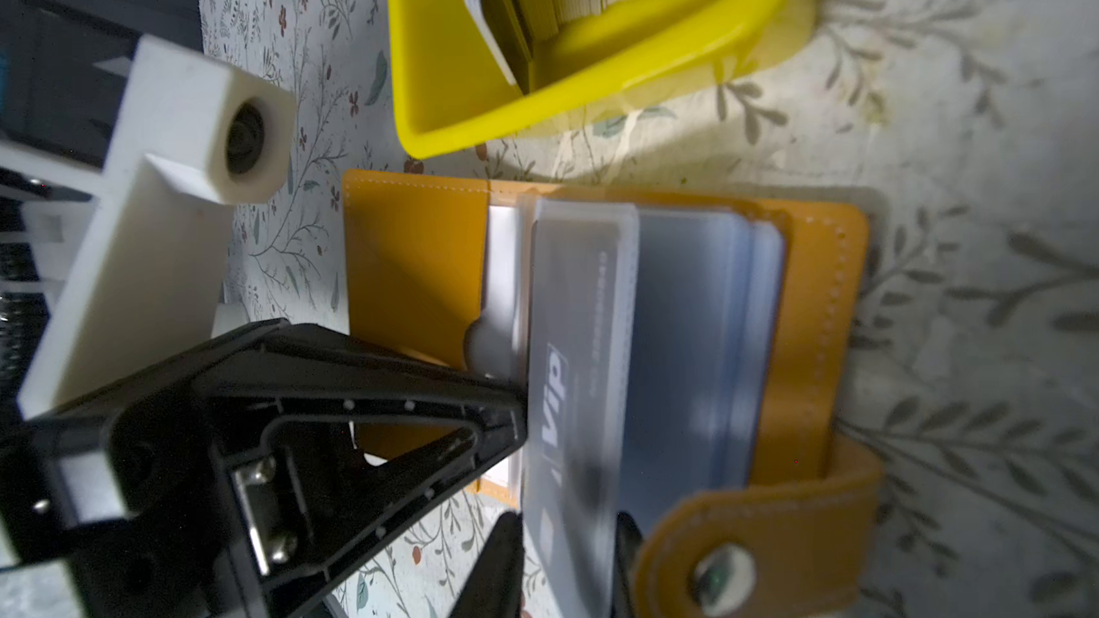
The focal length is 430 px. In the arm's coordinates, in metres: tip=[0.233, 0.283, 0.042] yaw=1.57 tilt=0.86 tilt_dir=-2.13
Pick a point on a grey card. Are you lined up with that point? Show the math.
Grey card: pixel (568, 436)
Spot straight below the gripper: (579, 525)
Gap right in the image ~ -0.010 m
Gap up in the image ~ 0.016 m
Image right, in the arm's axes = (cos(yaw), sin(yaw)) = (cos(1.57), sin(1.57)) = (0.001, 1.000)
Image up, in the arm's axes = (-sin(yaw), cos(yaw)) = (-1.000, 0.001)
Move = gap right * image right + gap up * image up = -0.010 * (0.001, 1.000) + 0.016 * (-1.000, 0.001) = (-0.016, -0.010) m
New position = tip + move = (0.233, 0.283) + (-0.016, -0.010) = (0.217, 0.273) m
Length of the move = sqrt((-0.016)**2 + (-0.010)**2) = 0.019 m
Lined up (within 0.02 m)? 0.019 < 0.02, so yes
